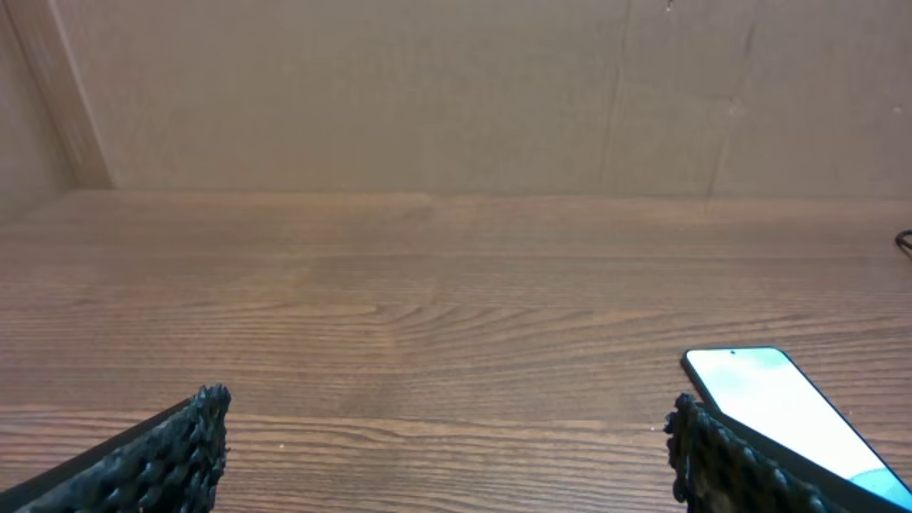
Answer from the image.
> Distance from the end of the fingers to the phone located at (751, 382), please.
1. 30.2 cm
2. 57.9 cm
1
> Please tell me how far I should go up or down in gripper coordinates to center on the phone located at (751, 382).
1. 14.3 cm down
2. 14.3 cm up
1
